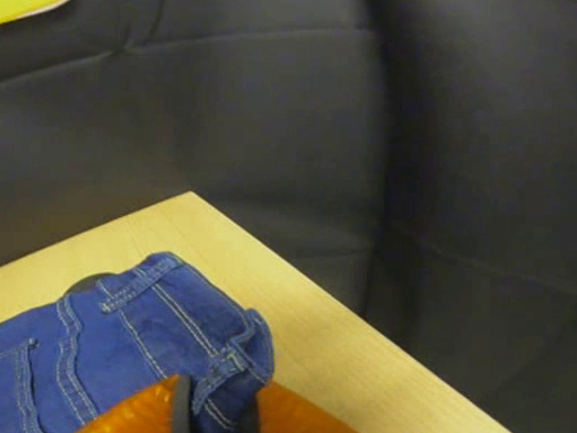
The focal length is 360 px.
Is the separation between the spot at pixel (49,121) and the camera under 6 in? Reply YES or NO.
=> NO
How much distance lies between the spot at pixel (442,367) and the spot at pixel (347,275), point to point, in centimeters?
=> Around 16.8 cm.
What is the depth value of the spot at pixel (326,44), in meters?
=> Estimated at 0.317 m.
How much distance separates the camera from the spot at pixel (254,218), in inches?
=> Maybe 13.5 in.
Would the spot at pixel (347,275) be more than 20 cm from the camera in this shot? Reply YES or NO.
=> YES
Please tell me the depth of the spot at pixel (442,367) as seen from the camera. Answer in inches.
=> It's 13.3 in away.
